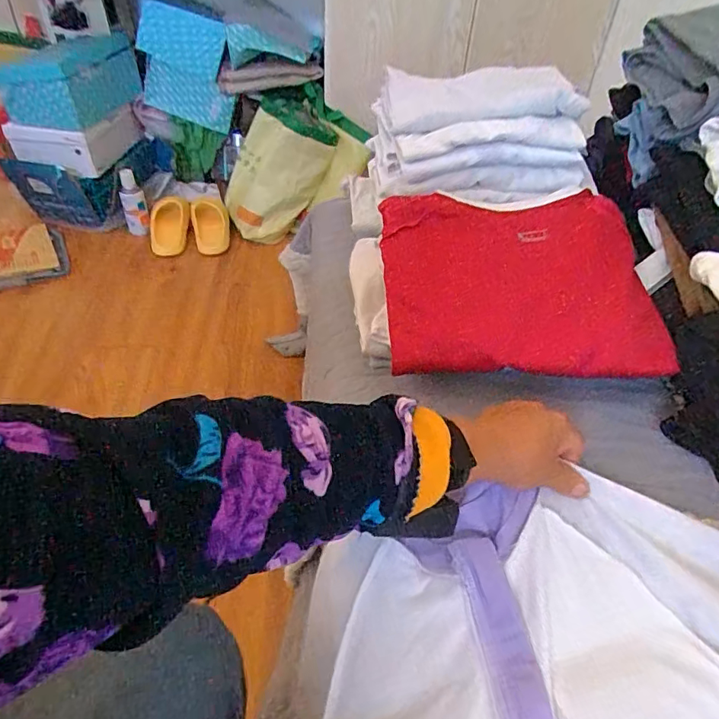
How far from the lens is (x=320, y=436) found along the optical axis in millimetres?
262

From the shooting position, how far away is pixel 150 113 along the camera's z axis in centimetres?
155.0

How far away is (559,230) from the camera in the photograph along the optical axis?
53.0 centimetres

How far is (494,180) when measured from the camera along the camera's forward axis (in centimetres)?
60.7

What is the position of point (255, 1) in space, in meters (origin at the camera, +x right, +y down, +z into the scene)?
(-0.268, -0.921, 1.313)

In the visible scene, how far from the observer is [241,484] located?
22.4 cm

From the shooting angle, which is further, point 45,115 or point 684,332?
point 45,115

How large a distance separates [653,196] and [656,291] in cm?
11.9

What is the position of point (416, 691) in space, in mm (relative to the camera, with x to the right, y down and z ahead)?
(37, 218, 334)

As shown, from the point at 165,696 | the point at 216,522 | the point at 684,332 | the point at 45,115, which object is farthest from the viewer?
the point at 45,115

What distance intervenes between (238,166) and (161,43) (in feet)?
1.317

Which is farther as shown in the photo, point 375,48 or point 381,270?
point 375,48

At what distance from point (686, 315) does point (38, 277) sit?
1469mm

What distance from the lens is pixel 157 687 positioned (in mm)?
327

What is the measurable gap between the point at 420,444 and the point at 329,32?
1320 millimetres

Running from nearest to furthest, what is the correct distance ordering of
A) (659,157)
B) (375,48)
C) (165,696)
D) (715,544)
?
(165,696)
(715,544)
(659,157)
(375,48)

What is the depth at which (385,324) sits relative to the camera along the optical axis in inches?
21.36

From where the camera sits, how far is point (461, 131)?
1.893 feet

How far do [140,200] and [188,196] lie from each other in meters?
0.170

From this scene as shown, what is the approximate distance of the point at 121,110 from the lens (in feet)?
5.051

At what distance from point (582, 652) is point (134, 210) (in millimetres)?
1518

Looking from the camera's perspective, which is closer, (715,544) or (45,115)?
(715,544)

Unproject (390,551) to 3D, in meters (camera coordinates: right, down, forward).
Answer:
(0.024, 0.149, 0.395)
